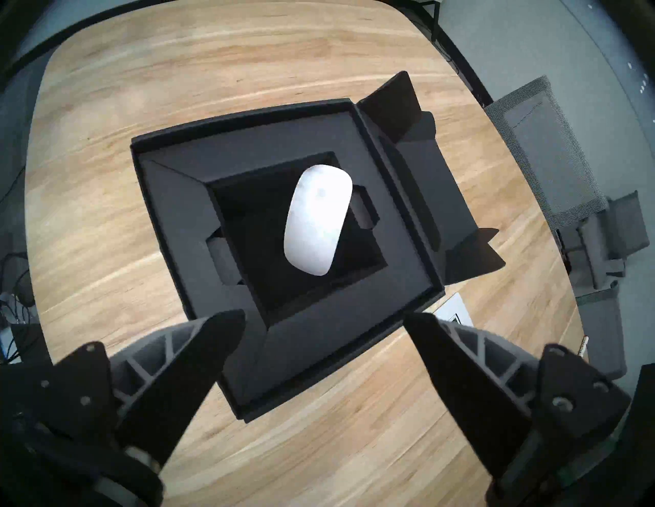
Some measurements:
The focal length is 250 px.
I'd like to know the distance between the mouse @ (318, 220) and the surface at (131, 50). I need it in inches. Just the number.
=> 18.0
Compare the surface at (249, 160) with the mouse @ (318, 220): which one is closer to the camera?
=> surface at (249, 160)
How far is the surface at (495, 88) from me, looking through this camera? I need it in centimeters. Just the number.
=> 187.5
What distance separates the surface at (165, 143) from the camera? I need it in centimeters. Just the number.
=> 17.9
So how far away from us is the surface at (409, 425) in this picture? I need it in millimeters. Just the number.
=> 358
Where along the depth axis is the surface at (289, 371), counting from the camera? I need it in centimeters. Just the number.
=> 17.8
